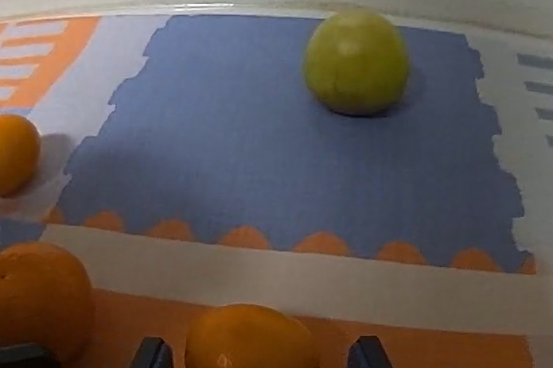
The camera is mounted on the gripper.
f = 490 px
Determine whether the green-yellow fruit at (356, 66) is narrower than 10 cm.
Yes.
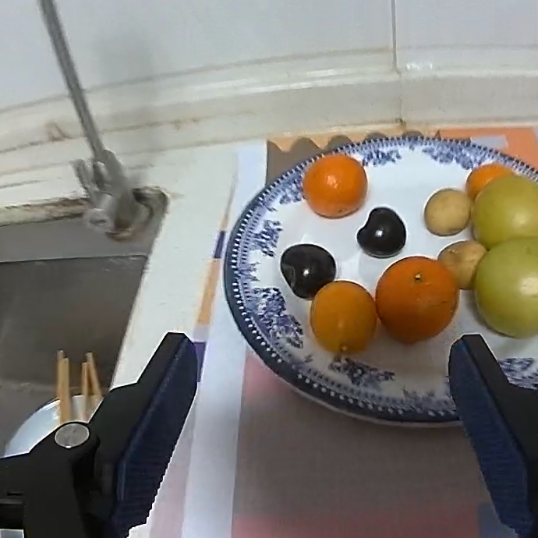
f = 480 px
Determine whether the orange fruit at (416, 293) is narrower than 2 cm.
No.
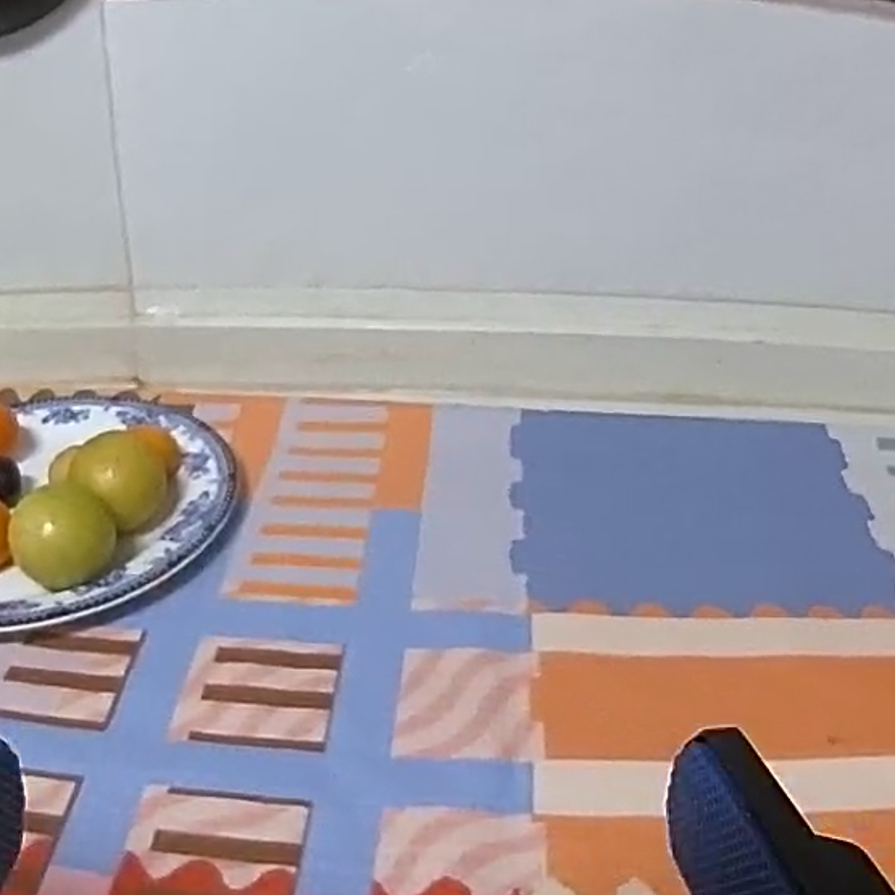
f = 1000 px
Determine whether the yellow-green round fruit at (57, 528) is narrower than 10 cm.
Yes.
